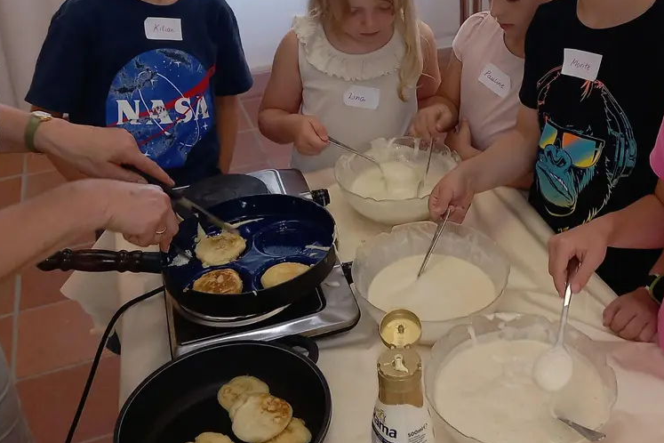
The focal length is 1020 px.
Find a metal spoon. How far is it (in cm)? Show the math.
Pixel: (557, 350)
Edges: (549, 392), (575, 260)
Apparent size = √((575 - 549)² + (392 - 260)²) = 135 px
Physical size ≈ 16.7 cm
Depth = focal length × physical size / apparent size = 1020 × 16.7 / 135 = 126.2 cm
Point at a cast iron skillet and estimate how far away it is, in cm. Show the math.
Pixel: (265, 249)
Edges: (40, 267), (336, 241)
Apparent size = √((336 - 40)² + (267 - 241)²) = 297 px
Physical size ≈ 46.3 cm
Depth = focal length × physical size / apparent size = 1020 × 46.3 / 297 = 159.0 cm
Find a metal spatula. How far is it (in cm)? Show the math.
Pixel: (188, 203)
Edges: (130, 167), (236, 232)
Apparent size = √((236 - 130)² + (232 - 167)²) = 124 px
Physical size ≈ 19.9 cm
Depth = focal length × physical size / apparent size = 1020 × 19.9 / 124 = 163.7 cm
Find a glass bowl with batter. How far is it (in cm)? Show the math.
Pixel: (511, 393)
Edges: (426, 369), (611, 414)
Apparent size = √((611 - 426)² + (414 - 369)²) = 190 px
Physical size ≈ 23.9 cm
Depth = focal length × physical size / apparent size = 1020 × 23.9 / 190 = 128.3 cm
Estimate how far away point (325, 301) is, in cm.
146.3
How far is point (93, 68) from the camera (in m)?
2.200
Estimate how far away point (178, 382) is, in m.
1.341
